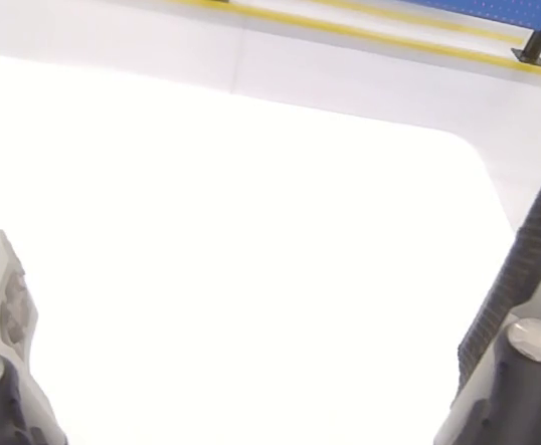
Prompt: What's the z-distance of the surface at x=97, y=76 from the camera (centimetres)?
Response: 40.3

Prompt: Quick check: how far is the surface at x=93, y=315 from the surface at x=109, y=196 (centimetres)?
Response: 9.0

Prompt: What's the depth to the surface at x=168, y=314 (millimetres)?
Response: 258

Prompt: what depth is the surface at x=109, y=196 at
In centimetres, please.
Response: 31.1

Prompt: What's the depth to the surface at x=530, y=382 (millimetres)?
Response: 70

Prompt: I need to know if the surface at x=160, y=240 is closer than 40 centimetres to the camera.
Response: yes

